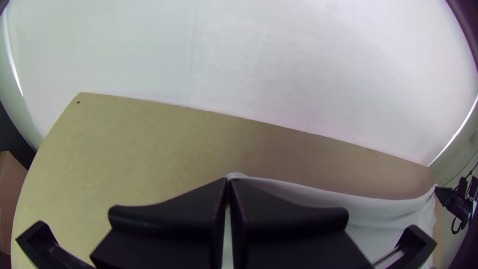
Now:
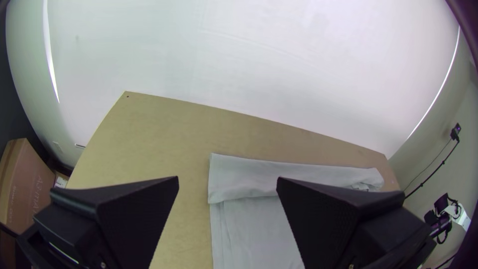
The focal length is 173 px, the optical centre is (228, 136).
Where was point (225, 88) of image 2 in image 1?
[256, 74]
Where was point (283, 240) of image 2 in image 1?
out of view
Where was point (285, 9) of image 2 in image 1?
out of view
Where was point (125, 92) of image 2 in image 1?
[78, 94]
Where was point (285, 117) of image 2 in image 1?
[351, 128]
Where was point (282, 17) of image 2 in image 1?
out of view
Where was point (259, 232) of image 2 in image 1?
out of view
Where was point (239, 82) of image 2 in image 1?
[286, 63]
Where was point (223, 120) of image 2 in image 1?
[252, 144]
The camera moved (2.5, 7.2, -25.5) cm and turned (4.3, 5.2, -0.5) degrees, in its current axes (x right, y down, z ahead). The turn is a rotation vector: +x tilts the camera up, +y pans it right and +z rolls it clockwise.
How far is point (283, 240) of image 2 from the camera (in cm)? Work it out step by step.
Same point in image 1: out of view, so can't triangulate
Depth: about 27.9 cm
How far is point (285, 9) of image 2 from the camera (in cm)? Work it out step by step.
Same point in image 1: out of view, so can't triangulate
Depth: about 31.0 cm
